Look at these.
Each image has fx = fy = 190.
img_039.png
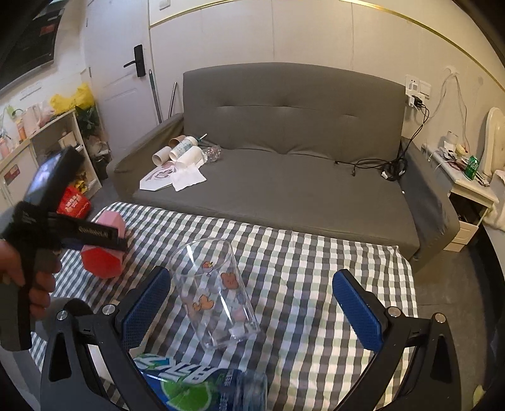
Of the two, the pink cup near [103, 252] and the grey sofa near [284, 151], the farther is the grey sofa.
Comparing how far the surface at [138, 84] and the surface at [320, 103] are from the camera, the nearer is the surface at [320, 103].
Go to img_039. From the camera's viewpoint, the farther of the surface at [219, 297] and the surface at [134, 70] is the surface at [134, 70].
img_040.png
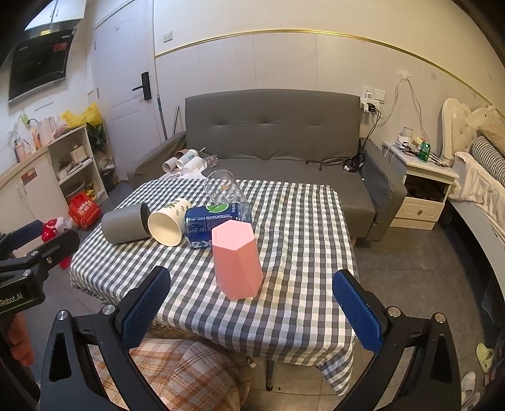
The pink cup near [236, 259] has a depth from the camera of 21 centimeters.
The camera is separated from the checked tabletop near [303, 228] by 36 centimeters.
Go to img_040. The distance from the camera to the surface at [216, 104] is 114 centimeters.
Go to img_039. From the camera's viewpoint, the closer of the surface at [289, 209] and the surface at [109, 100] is the surface at [289, 209].
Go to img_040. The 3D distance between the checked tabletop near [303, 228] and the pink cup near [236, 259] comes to 19 centimeters.
